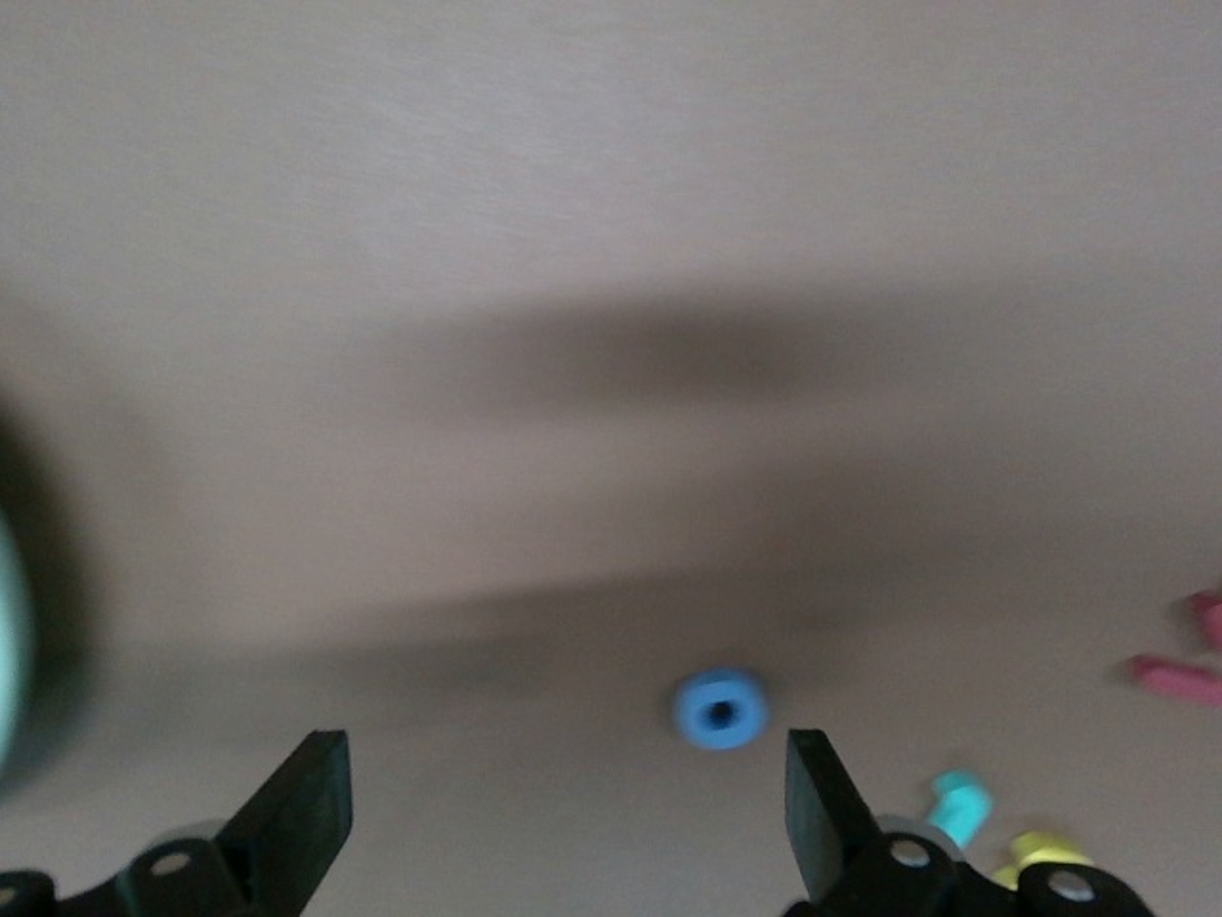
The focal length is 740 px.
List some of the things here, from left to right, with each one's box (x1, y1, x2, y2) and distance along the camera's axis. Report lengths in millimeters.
cyan plastic piece: [0, 518, 32, 768], 195 mm
cyan plastic piece: [674, 669, 768, 751], 237 mm
cyan plastic piece: [928, 770, 993, 848], 244 mm
pink block: [1130, 653, 1222, 707], 228 mm

